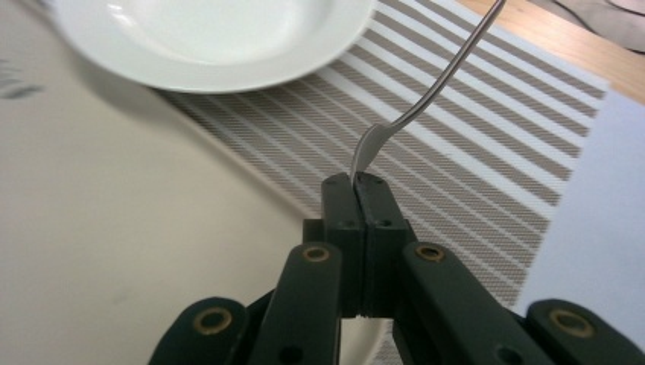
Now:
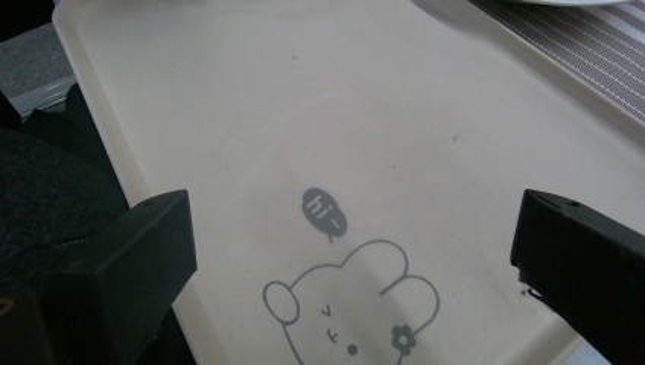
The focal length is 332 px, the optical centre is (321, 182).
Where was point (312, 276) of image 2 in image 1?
out of view
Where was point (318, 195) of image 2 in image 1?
out of view
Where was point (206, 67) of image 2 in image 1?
out of view
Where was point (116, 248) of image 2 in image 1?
on the gripper
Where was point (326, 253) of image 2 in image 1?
out of view
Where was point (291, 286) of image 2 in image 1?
out of view
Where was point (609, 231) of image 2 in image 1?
on the gripper
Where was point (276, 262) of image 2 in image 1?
out of view
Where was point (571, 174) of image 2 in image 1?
hidden
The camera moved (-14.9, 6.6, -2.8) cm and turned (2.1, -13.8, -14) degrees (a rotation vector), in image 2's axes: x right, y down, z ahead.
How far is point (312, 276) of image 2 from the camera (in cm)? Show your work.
Match in image 1: out of view, so can't triangulate
Depth ~ 16.4 cm
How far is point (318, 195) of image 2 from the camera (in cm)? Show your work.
Match in image 1: out of view, so can't triangulate
Depth ~ 18.5 cm
